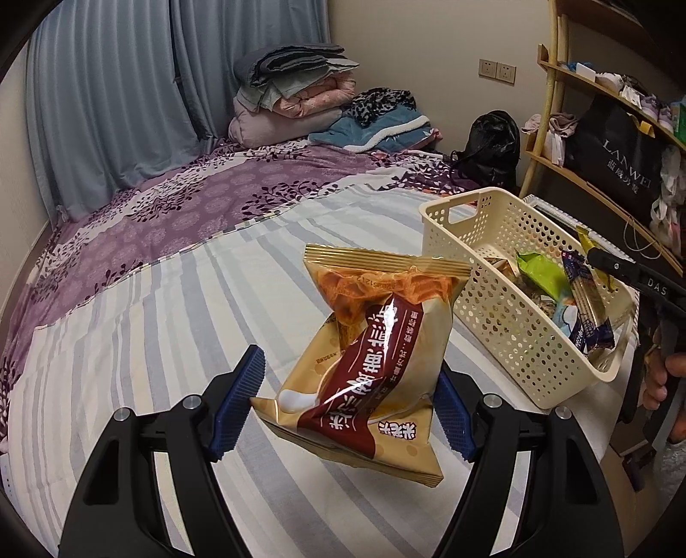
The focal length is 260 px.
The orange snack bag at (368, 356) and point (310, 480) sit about 19 centimeters from each other.
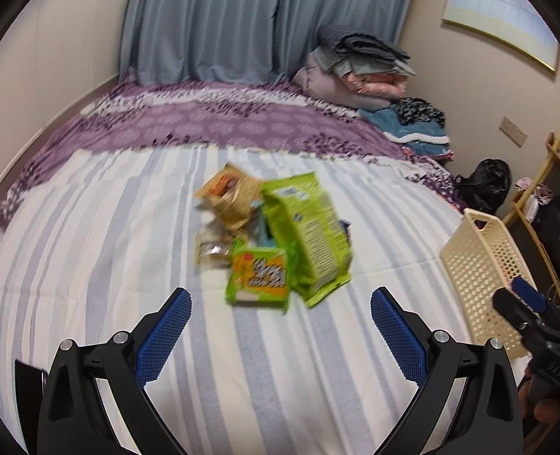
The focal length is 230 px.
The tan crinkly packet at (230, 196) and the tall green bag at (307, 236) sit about 12 centimeters from each other.
